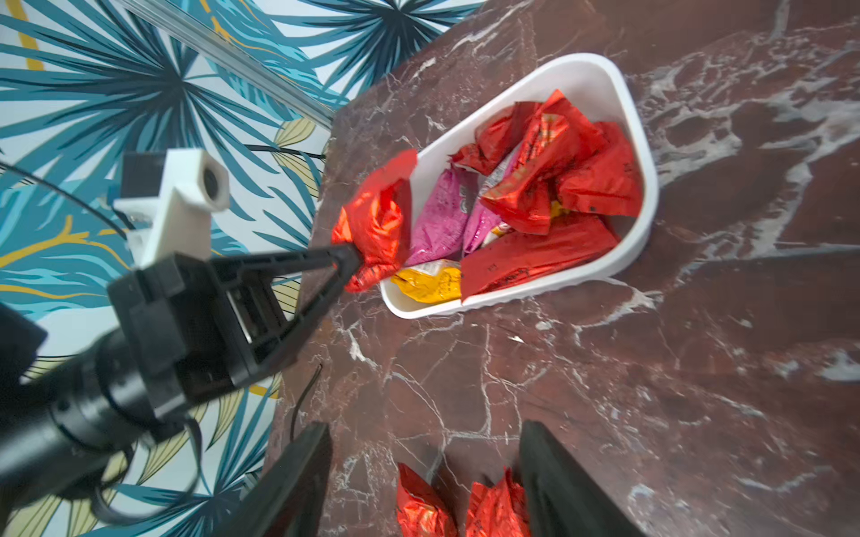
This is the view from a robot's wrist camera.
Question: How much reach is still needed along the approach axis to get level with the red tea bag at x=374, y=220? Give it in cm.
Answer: 8.7 cm

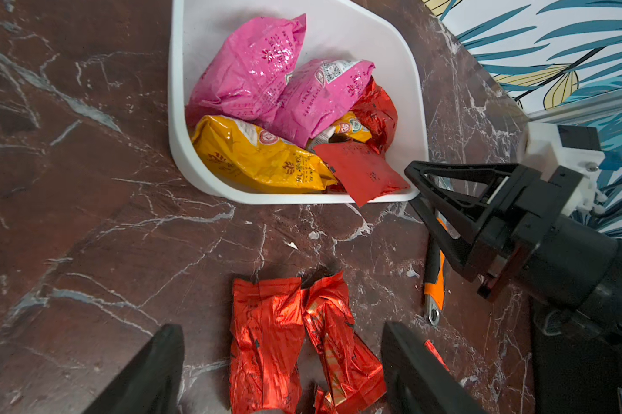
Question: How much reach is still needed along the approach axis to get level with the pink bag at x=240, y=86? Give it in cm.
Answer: 14.0 cm

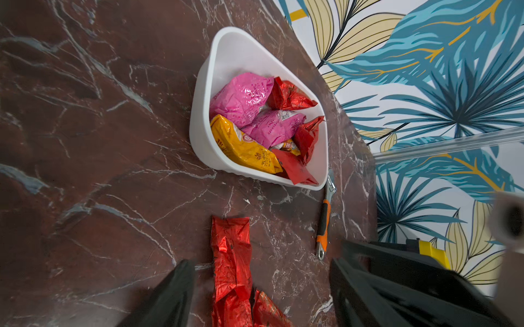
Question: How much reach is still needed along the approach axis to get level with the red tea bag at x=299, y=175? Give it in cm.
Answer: 14.0 cm

